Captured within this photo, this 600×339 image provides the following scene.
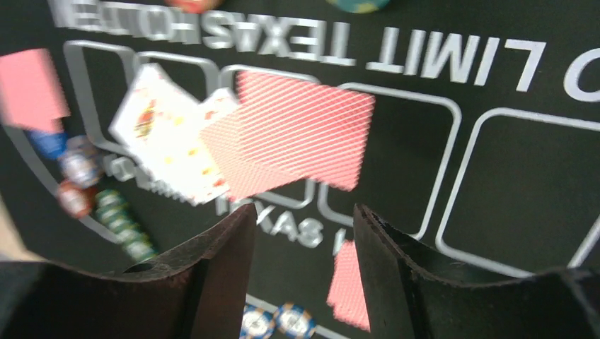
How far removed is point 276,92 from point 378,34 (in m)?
0.071

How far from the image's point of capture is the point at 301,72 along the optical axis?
0.185 m

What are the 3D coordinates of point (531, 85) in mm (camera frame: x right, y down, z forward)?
(106, -41, 142)

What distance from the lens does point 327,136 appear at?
0.641 ft

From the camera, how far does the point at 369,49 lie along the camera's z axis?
0.164 metres

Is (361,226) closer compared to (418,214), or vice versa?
(361,226)

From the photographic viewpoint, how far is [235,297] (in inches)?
4.39

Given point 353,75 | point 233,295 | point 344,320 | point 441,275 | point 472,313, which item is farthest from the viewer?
point 344,320

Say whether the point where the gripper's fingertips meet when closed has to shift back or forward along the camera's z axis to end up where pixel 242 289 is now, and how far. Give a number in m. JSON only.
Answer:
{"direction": "back", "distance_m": 0.025}

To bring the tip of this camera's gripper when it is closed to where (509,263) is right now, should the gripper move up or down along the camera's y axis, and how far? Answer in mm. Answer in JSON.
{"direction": "down", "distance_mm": 27}

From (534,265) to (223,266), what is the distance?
0.178 metres

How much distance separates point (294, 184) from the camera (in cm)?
22.1

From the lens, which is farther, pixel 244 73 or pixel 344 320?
pixel 344 320

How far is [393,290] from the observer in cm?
8.5

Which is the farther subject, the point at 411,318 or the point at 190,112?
the point at 190,112

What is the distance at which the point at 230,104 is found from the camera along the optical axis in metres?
0.215

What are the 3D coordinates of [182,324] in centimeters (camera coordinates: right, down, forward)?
(-2.6, 3.2, 6.5)

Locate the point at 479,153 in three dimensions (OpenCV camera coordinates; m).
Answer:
(0.093, -0.011, 0.163)

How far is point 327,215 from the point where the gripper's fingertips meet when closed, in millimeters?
74

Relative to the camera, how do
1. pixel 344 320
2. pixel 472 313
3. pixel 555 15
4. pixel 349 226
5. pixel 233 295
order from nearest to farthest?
pixel 472 313 → pixel 233 295 → pixel 555 15 → pixel 349 226 → pixel 344 320

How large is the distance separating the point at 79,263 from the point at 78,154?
0.229 metres

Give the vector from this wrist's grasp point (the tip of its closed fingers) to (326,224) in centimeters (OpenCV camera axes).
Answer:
(1.7, 1.1, 7.6)

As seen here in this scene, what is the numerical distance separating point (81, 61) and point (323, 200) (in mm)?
238

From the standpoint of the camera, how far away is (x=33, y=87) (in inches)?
11.75

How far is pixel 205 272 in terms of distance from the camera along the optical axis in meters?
0.078

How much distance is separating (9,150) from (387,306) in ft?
1.605

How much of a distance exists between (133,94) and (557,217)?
0.302 meters
